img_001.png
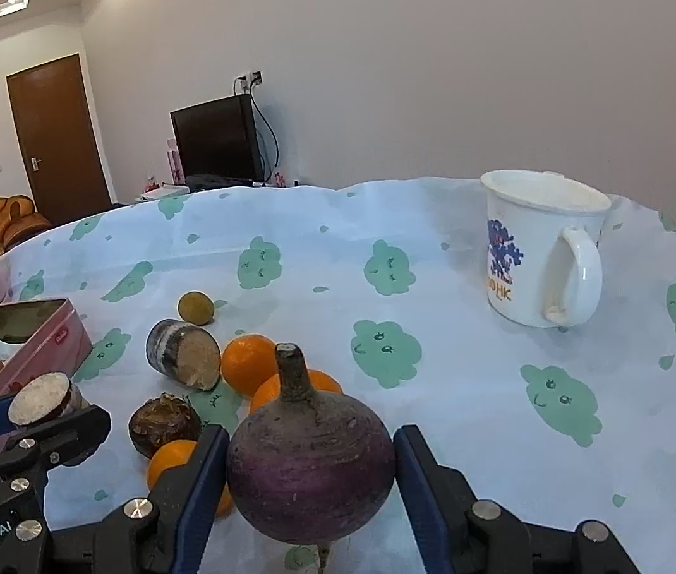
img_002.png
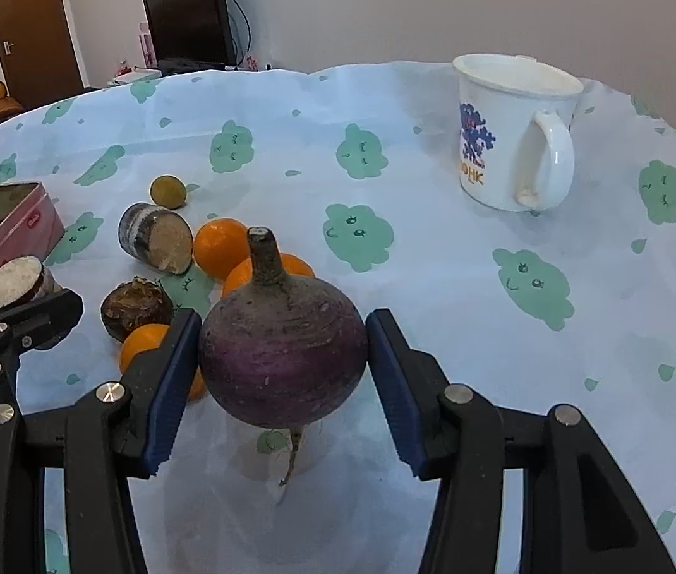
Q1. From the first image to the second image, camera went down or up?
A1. Down

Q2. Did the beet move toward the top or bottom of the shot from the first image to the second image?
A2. Top

